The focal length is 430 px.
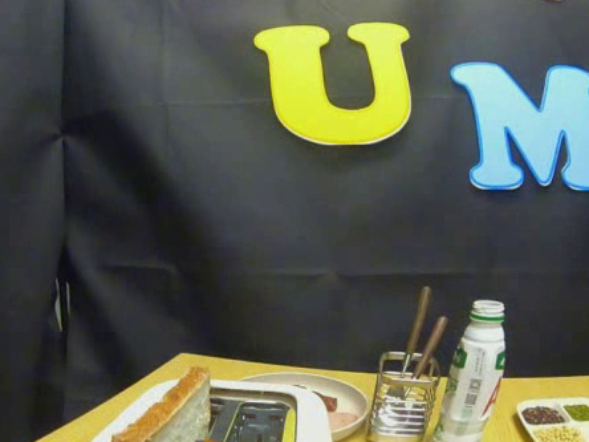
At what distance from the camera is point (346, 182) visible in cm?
85.2

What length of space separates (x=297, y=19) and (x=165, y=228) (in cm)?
61.8

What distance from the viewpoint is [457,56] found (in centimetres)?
83.6

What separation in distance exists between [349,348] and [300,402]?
0.606 m

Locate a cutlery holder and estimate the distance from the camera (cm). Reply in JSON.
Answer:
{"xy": [402, 404], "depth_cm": 47.7}

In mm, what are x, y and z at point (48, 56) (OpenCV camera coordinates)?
(-542, -480, 856)

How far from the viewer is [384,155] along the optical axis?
84.7 cm

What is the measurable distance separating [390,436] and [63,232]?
2.727ft

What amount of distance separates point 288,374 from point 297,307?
22.4 cm

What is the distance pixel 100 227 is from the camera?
0.899 m

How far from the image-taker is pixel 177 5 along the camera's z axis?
91.6 cm

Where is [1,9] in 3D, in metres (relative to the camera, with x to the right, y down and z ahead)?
(-0.583, -0.583, 0.706)

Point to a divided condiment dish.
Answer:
(568, 425)

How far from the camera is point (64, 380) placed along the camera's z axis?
2.859 feet

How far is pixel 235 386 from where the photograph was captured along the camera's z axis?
274 millimetres

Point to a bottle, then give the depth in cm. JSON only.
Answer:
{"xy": [471, 384], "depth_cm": 42.3}

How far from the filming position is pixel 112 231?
0.895 meters
